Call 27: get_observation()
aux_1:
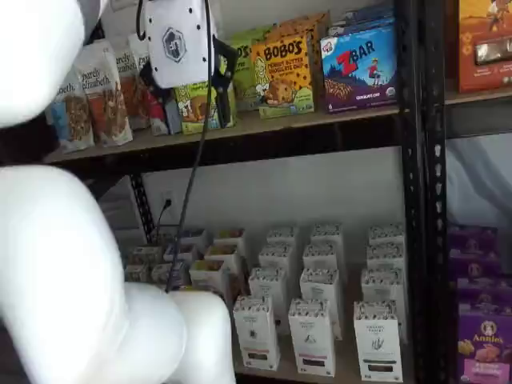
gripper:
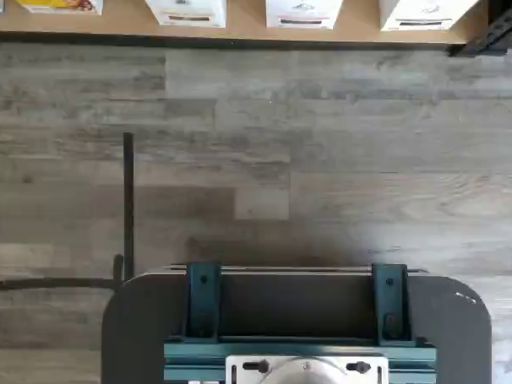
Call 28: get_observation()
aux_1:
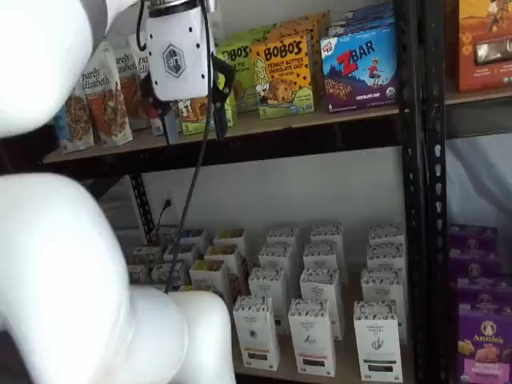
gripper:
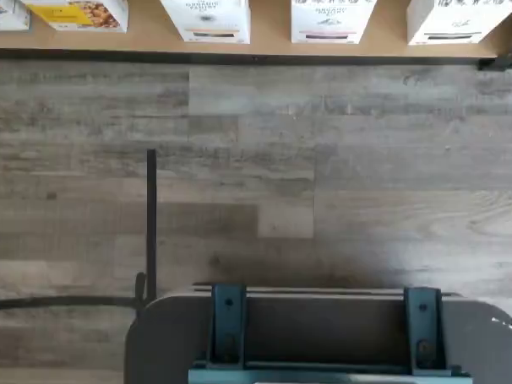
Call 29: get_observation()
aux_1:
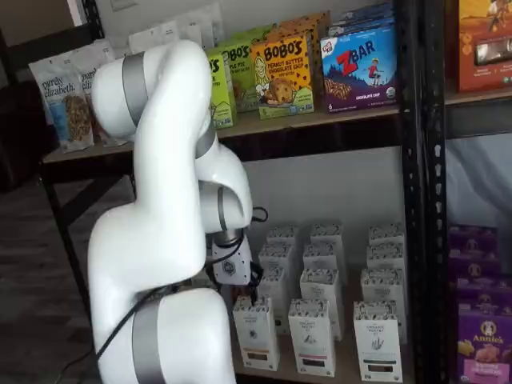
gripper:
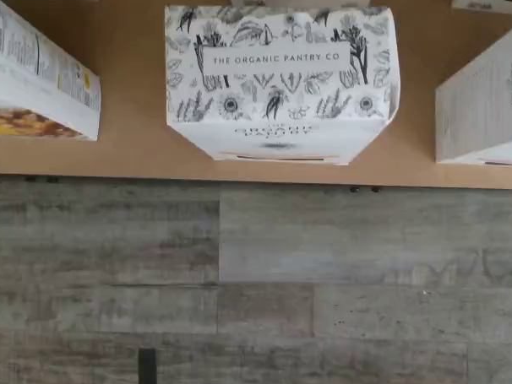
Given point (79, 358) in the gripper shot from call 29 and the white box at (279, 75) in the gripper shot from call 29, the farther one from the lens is point (79, 358) in the gripper shot from call 29.
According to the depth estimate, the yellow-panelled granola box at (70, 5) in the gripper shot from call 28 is 81.8 cm from the camera.
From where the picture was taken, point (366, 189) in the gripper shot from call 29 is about 51.7 cm away.
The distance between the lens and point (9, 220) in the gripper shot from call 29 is 53.9 cm.
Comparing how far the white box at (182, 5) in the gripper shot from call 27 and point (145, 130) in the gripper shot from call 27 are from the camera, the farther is point (145, 130) in the gripper shot from call 27.
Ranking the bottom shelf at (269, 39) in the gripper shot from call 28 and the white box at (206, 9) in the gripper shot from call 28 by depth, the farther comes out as the bottom shelf.
